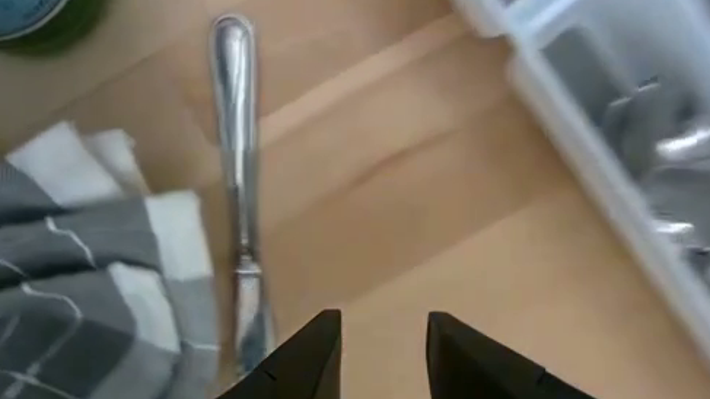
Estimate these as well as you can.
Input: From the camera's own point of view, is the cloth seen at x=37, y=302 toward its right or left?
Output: left
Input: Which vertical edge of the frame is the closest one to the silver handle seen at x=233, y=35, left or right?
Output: left
